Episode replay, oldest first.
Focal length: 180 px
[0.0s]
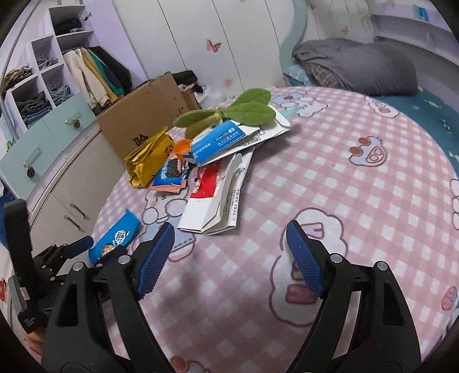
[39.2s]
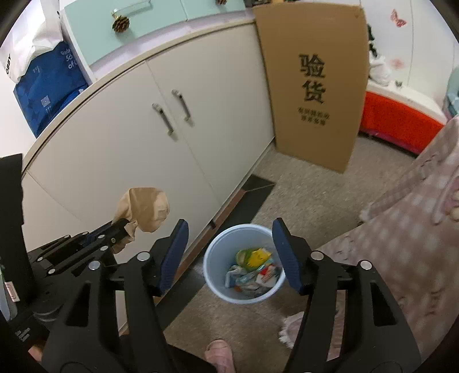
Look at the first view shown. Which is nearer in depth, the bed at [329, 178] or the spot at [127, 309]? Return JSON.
{"answer": "spot at [127, 309]"}

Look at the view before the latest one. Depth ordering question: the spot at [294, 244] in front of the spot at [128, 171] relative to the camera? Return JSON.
{"answer": true}

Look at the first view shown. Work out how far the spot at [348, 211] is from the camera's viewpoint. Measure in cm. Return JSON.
{"answer_cm": 12.5}

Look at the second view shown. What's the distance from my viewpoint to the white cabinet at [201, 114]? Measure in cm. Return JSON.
{"answer_cm": 52.7}

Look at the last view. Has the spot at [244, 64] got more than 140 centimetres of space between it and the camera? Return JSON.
{"answer": false}

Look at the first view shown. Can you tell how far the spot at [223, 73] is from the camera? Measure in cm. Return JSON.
{"answer_cm": 127.1}

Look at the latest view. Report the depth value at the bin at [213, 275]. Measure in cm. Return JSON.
{"answer_cm": 49.2}

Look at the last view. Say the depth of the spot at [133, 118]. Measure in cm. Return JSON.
{"answer_cm": 36.0}

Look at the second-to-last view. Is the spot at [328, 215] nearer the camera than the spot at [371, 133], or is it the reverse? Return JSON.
{"answer": "spot at [328, 215]"}

